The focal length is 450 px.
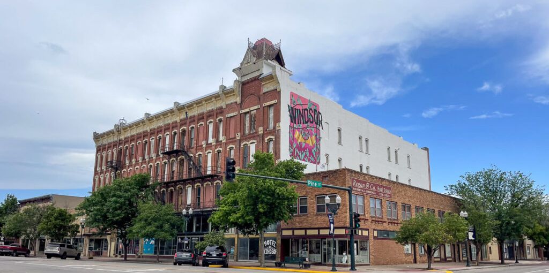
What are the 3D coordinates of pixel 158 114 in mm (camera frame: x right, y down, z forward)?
(-14427, -2778, 55719)

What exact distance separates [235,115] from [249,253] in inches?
563

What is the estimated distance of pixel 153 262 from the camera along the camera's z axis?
4094 centimetres

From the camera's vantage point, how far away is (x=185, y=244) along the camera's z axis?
4697 cm

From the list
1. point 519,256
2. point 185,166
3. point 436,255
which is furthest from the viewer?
point 519,256

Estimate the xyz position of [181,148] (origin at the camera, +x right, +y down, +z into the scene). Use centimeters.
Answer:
(-1073, 139, 5147)

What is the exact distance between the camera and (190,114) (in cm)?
5209

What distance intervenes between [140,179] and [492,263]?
38466 millimetres

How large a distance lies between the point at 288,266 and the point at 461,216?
13.8 meters

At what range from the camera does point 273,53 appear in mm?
48062

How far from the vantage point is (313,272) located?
26.8m

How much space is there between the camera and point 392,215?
39281 mm

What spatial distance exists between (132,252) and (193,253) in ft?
72.4

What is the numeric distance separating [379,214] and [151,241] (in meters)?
27.1

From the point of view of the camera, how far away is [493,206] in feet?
152

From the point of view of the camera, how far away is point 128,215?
46875mm

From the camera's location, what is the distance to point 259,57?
4747 centimetres

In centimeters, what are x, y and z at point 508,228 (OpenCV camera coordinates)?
(2378, 940, 4534)

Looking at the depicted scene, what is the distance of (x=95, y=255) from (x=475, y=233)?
49.4 meters

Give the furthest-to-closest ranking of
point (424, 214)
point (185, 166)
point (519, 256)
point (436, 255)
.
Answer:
point (519, 256) > point (185, 166) > point (436, 255) > point (424, 214)

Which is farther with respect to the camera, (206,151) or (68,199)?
(68,199)

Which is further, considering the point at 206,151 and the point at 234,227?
the point at 206,151

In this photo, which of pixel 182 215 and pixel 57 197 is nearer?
pixel 182 215
